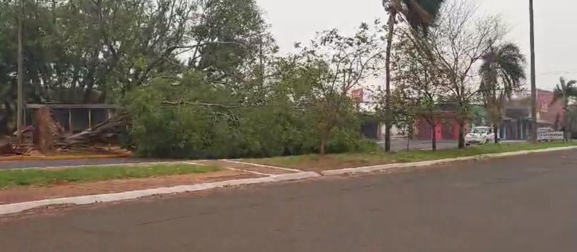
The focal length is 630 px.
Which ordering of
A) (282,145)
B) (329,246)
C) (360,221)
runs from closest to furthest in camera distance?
1. (329,246)
2. (360,221)
3. (282,145)

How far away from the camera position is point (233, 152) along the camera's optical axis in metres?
25.6

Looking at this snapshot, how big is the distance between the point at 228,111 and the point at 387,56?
6952 mm

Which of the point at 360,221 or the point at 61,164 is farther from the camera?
the point at 61,164

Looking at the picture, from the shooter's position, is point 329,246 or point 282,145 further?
point 282,145

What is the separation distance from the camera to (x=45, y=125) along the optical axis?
87.6 feet

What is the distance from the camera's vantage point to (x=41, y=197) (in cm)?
1205

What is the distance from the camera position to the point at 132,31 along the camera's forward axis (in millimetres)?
35441

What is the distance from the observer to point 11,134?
36162 millimetres

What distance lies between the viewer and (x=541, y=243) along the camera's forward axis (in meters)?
7.76

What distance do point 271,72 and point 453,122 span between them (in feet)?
28.3

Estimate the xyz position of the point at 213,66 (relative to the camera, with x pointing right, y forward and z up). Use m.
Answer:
(-4.55, 38.19, 3.58)

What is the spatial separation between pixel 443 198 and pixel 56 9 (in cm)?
3031

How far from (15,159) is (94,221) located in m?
15.9

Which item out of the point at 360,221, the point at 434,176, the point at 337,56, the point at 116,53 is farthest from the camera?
the point at 116,53

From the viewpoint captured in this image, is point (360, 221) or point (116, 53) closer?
point (360, 221)

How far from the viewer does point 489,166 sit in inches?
886

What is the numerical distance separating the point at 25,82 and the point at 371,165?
26.8m

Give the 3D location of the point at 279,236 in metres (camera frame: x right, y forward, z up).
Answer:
(-0.11, 8.23, -1.44)

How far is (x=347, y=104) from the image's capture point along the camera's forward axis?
23140 mm

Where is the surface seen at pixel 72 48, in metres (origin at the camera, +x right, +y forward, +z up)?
(-12.42, 36.29, 4.45)

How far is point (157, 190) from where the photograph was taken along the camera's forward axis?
1367cm

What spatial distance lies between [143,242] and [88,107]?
104 feet
